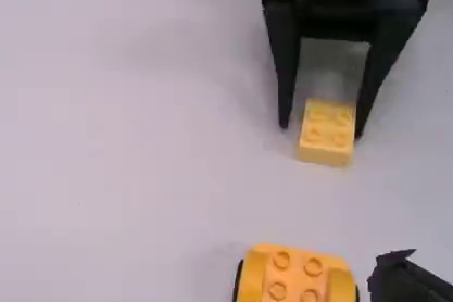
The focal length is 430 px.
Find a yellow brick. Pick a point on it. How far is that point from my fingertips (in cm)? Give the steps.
Where the fingertips would meet: pixel (168, 280), depth ~ 9.5 cm
Yellow brick: pixel (326, 139), depth ~ 26.4 cm
Ahead = object depth - fingertip depth = 26.4 - 9.5 = 16.9 cm
Right of the fingertips ~ 9.9 cm
Down from the fingertips ~ -2.7 cm
Straight-line distance = sqrt(ahead**2 + right**2 + down**2) = sqrt(16.9**2 + 9.9**2 + (-2.7)**2) = 19.8 cm
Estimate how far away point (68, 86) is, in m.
0.352
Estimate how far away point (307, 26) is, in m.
0.272
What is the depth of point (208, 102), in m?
0.318
